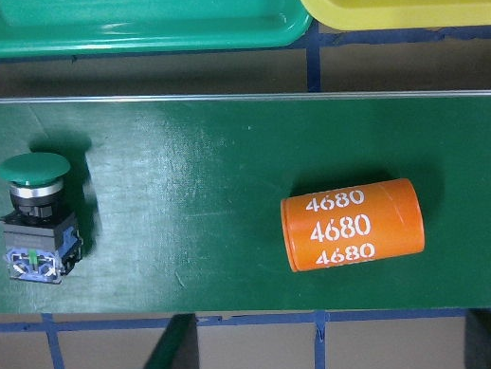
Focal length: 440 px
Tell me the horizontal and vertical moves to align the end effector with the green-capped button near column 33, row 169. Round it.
17 centimeters to the left; 4 centimeters up
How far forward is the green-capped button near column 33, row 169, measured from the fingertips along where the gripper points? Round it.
11 centimeters
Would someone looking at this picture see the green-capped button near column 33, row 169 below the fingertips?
no
